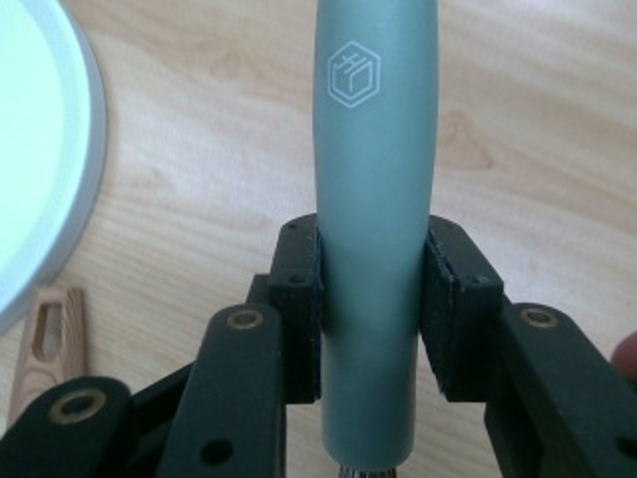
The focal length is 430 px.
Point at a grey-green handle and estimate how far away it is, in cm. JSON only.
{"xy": [375, 120], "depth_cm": 7.9}
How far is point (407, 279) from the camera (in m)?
0.090
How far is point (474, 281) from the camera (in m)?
0.078
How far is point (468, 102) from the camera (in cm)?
19.3
